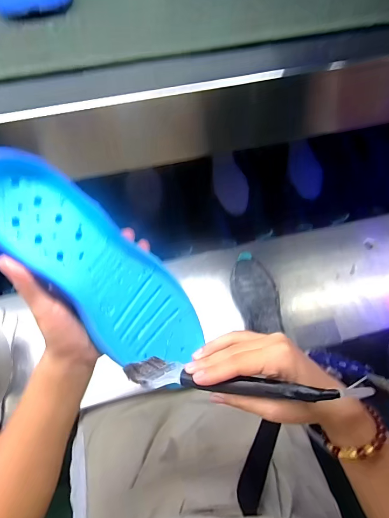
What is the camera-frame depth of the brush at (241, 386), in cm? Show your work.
Edges: (124, 372), (376, 391)
Actual size across the view ≈ 21.2 cm
Size in pixels = √((376 - 124)² + (391 - 372)²) = 253 px
Focal length ≈ 330 px
Distance from the camera = focal length × actual size / size in pixels = 330 × 21.2 / 253 = 27.7 cm
